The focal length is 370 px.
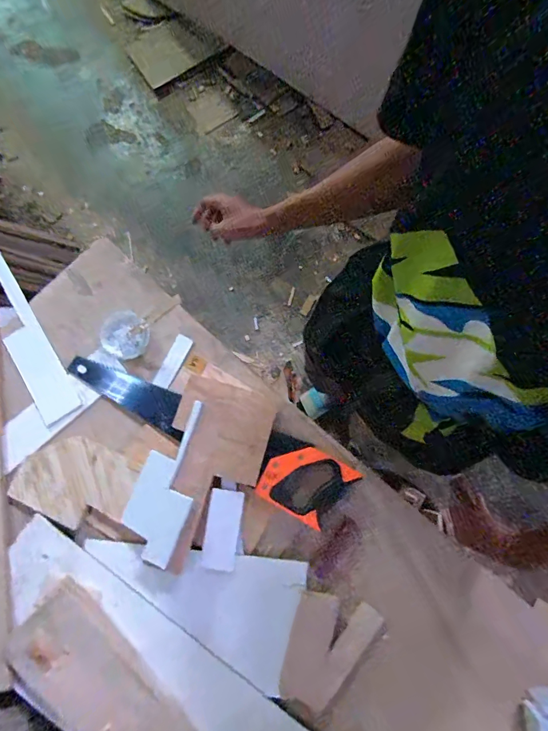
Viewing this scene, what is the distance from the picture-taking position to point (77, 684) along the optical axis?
54.5 centimetres

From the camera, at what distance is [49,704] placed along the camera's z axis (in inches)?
21.13

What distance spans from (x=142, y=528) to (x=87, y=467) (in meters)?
0.14

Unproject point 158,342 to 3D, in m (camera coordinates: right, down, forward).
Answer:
(-0.206, -0.042, 0.657)

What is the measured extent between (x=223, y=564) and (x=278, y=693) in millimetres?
202

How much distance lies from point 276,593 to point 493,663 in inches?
15.57

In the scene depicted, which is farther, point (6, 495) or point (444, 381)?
point (6, 495)

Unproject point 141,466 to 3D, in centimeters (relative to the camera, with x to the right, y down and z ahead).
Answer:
(-22.0, 16.7, 61.7)

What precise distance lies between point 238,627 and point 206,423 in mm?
320

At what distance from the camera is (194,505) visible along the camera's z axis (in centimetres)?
58.9

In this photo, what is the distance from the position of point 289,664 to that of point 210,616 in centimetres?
14.3

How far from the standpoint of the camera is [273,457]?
0.62 metres

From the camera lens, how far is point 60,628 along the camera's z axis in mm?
561

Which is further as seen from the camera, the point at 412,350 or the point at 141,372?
the point at 141,372

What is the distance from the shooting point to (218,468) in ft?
2.01

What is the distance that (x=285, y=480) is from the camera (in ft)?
2.02

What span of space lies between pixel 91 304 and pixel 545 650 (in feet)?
3.21

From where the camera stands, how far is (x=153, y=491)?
1.951 ft

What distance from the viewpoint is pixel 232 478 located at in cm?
61.1

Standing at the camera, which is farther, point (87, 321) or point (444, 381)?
point (87, 321)

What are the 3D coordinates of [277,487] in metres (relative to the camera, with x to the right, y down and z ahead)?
(0.005, 0.198, 0.615)
